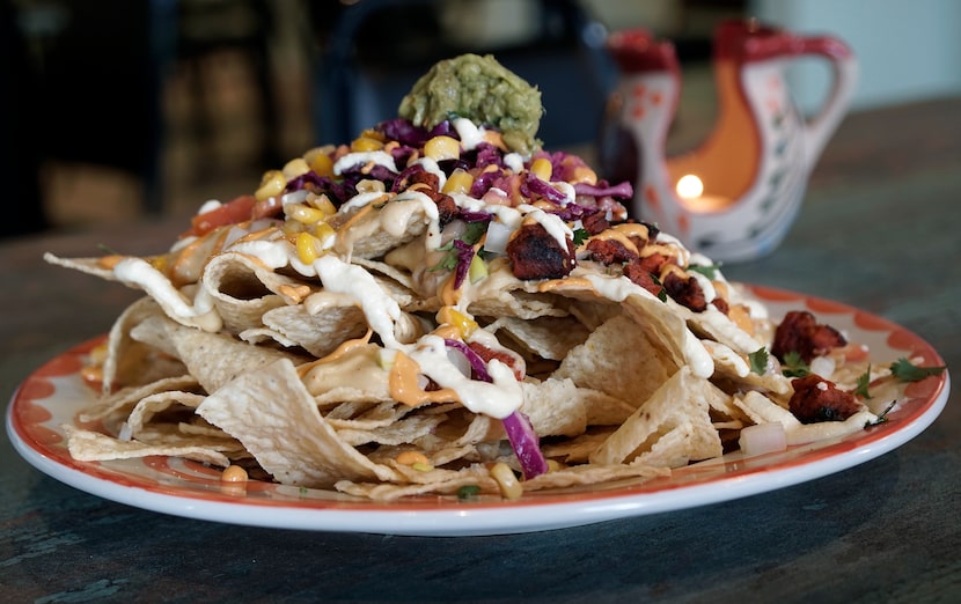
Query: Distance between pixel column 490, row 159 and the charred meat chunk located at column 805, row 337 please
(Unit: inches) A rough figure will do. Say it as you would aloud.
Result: Five inches
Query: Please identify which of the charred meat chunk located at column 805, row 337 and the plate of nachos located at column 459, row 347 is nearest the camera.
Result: The plate of nachos
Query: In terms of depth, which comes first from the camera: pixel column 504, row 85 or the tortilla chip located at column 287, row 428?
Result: The tortilla chip located at column 287, row 428
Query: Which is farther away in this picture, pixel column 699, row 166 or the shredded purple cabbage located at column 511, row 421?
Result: Pixel column 699, row 166
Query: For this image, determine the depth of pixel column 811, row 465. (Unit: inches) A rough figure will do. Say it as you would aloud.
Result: Nineteen inches
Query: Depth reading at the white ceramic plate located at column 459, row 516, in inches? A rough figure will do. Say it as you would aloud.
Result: Eighteen inches
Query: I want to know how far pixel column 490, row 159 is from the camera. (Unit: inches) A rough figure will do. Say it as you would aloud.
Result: Twenty-three inches
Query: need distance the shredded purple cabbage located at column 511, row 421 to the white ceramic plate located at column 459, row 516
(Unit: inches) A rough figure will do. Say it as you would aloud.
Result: Two inches
